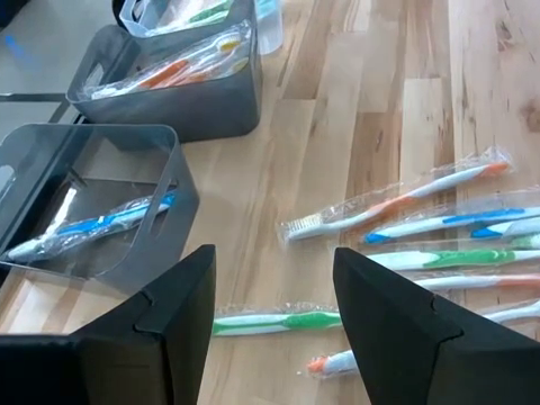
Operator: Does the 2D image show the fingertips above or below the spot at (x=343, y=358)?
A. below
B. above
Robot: B
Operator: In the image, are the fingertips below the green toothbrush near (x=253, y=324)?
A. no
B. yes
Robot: A
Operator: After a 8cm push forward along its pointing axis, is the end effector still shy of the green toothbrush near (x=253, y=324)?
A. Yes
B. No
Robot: A
